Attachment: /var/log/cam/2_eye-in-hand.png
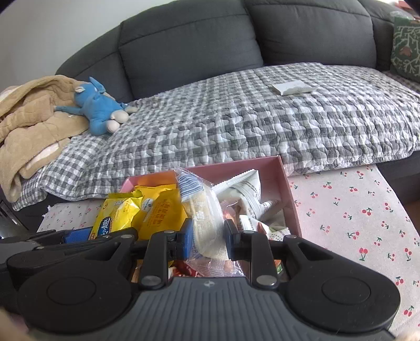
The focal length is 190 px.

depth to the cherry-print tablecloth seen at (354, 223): 7.7 inches.
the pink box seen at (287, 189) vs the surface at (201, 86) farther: The surface at (201, 86).
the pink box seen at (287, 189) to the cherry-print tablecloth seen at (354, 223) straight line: 4.3 inches.
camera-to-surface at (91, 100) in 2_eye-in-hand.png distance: 23.4 inches.
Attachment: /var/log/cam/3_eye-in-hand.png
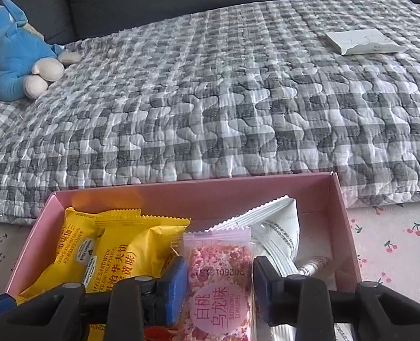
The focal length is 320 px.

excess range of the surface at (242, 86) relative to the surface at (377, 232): 2.9 inches.
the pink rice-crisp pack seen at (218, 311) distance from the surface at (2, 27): 29.6 inches.
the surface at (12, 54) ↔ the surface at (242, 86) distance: 20.0 inches.
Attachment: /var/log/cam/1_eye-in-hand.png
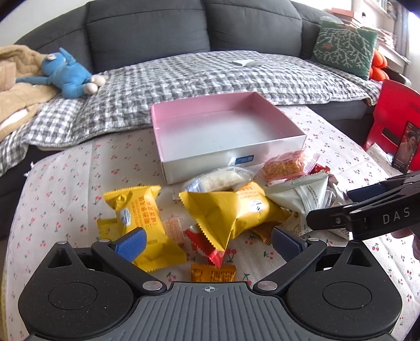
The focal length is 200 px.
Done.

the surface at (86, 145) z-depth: 14.9 inches.
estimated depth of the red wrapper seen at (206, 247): 6.7 inches.
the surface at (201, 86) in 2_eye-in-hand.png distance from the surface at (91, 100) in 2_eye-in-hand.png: 16.5 inches.
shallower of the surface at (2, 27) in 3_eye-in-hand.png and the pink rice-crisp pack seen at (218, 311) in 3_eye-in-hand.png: The pink rice-crisp pack seen at (218, 311) in 3_eye-in-hand.png.
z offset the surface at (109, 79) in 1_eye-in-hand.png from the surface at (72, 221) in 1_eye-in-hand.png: 13.3 inches.
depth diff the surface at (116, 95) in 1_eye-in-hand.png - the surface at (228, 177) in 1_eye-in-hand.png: 6.3 inches.
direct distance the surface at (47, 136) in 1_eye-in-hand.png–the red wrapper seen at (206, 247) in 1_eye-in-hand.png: 18.6 inches.
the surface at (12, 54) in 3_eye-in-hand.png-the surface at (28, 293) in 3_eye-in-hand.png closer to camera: The surface at (28, 293) in 3_eye-in-hand.png.
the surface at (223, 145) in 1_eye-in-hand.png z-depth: 14.0 inches.
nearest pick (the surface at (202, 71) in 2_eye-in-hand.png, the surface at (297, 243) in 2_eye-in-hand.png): The surface at (297, 243) in 2_eye-in-hand.png.
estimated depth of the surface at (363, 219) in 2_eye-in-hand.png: 7.6 inches.
